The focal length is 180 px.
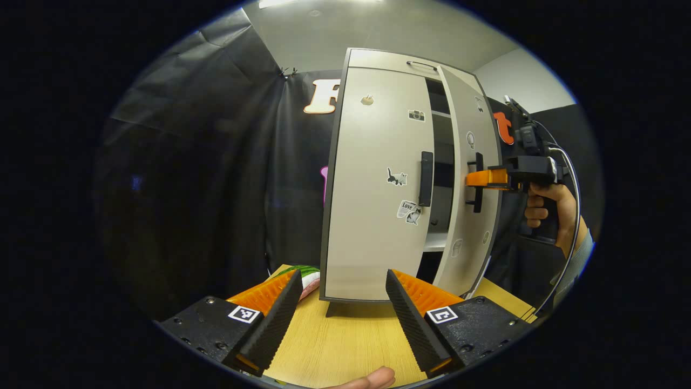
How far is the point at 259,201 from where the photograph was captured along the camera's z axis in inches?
29.30

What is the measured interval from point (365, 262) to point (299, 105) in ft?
2.879

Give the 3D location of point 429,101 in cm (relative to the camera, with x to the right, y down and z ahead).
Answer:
(24.0, -30.5, 37.2)

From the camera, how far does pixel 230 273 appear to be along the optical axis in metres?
0.521

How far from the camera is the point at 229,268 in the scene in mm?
519

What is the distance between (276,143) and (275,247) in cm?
60.8

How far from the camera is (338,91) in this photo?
15.19 inches

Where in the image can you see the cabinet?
[372,60]

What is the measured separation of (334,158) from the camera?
38.8 centimetres

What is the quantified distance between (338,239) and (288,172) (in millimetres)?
537

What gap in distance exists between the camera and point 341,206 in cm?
38.7

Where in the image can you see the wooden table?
(345,346)

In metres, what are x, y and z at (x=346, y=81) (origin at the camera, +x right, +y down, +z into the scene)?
(0.006, -0.365, 0.383)

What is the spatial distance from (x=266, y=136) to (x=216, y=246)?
59.7cm

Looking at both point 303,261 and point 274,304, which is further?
point 303,261

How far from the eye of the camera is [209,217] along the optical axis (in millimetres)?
440

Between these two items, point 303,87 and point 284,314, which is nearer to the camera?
point 284,314

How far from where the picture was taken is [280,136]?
0.782 metres

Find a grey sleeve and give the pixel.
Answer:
(580, 254)

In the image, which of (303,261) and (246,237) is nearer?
(246,237)
